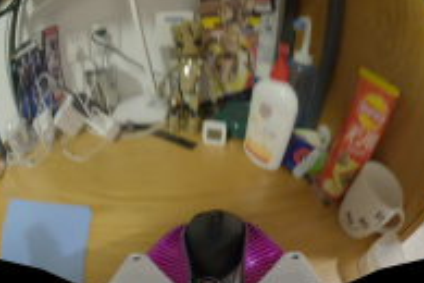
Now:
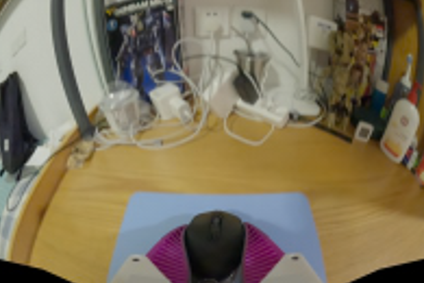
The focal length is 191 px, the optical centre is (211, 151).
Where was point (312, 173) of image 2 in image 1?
[110, 187]
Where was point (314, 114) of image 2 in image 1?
[157, 120]
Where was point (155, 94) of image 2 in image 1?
[36, 121]
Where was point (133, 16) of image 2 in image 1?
[22, 59]
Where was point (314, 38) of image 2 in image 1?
[162, 36]
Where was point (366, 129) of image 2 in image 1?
[215, 130]
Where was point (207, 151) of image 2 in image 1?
[50, 167]
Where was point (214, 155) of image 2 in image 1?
[51, 171]
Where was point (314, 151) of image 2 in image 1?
[129, 163]
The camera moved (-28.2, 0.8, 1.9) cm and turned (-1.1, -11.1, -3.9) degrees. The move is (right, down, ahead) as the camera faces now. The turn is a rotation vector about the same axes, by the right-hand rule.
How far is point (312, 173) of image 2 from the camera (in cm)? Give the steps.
Same point in image 1: (110, 187)
Lens distortion: too large to triangulate
Estimated depth ≈ 28.9 cm
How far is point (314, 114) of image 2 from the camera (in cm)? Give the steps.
Same point in image 1: (157, 120)
Lens distortion: too large to triangulate
Estimated depth ≈ 40.6 cm
